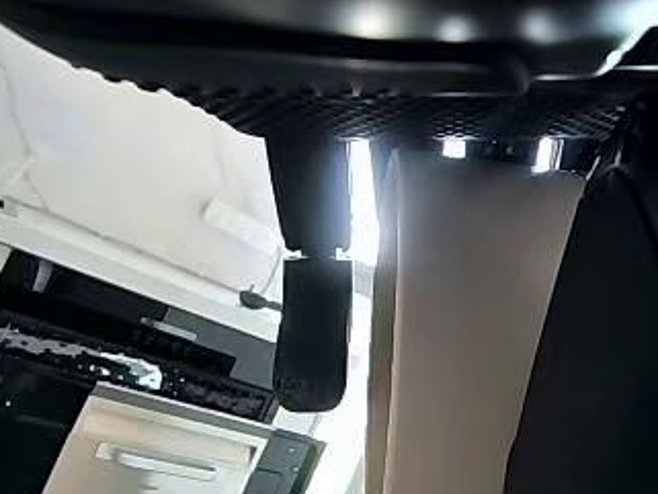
Between the spot at pixel (68, 449) and the spot at pixel (597, 382), the greater distance from the camera belongs to the spot at pixel (68, 449).
From the viewpoint of this photo, the spot at pixel (458, 230) is 9.2 cm away.
The distance from the camera to the spot at pixel (622, 345) is 5.8 cm.
The distance from the camera to the spot at pixel (152, 451) is 97.7 cm.
The distance between the lens and the spot at pixel (152, 306) is 120.5 cm.
In camera coordinates, the spot at pixel (406, 308) has a depth of 9.0 cm.
